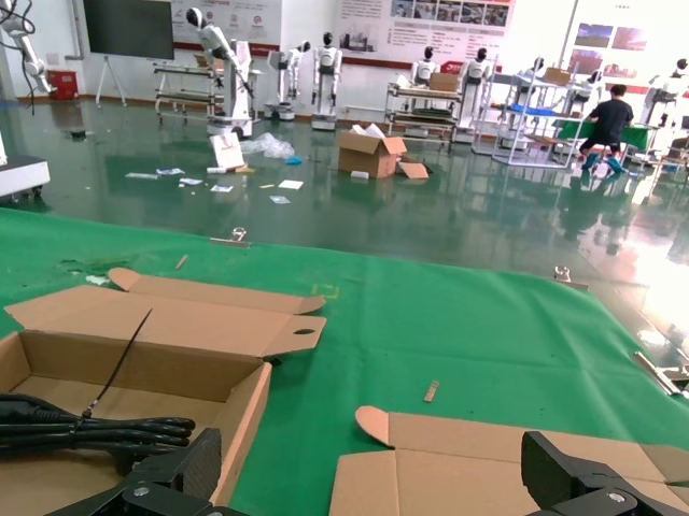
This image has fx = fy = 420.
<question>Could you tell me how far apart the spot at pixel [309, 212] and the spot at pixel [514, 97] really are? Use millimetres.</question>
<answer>Roughly 3130 millimetres.</answer>
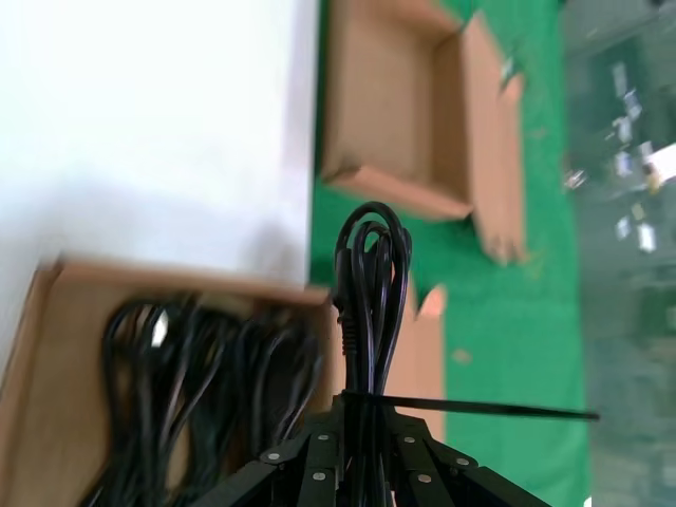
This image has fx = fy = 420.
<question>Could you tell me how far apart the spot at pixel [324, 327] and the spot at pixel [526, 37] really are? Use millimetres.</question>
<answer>Roughly 693 millimetres.</answer>
